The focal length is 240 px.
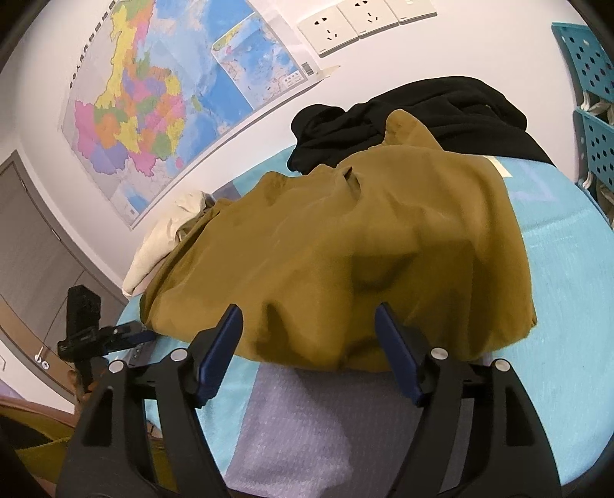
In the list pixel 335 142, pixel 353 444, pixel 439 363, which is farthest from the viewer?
pixel 335 142

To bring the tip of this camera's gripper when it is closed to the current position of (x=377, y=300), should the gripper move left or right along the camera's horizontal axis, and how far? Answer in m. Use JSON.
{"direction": "right", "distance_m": 0.036}

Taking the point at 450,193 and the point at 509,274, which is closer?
the point at 509,274

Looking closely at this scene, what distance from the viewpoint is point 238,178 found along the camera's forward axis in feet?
1.783

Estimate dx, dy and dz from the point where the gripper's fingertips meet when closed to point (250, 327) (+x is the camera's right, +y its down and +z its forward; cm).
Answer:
(-3.8, 1.3, 1.2)

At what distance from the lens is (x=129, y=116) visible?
0.437 m

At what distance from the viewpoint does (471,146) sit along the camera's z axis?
7.65 inches

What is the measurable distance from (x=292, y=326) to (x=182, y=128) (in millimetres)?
570

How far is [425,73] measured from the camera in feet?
0.975

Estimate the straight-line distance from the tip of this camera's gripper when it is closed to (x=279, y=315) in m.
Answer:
0.020

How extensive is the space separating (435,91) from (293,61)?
26.3 centimetres

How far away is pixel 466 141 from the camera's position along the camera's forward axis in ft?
0.651

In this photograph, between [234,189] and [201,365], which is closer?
[201,365]

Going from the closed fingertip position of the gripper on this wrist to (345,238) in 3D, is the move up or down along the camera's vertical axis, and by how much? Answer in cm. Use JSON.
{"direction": "up", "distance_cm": 4.3}

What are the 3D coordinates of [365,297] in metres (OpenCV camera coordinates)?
(0.031, 0.026, 0.125)

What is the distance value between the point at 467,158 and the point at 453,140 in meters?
0.120

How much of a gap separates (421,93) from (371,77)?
0.327ft

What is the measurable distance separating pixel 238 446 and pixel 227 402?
0.045m

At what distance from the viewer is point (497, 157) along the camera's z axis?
0.172 m

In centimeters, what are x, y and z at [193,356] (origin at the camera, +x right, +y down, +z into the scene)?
(-4.2, 3.9, 7.2)

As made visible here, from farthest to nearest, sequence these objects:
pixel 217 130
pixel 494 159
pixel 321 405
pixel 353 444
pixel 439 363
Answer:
1. pixel 217 130
2. pixel 494 159
3. pixel 321 405
4. pixel 353 444
5. pixel 439 363

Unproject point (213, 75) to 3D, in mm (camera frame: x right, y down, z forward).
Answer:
(-202, -371, 371)

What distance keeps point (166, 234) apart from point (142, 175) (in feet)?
1.071

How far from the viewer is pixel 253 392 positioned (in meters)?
0.155

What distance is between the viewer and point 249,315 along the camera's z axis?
144mm

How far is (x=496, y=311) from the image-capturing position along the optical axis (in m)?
0.079

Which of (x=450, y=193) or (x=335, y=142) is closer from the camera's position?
(x=450, y=193)
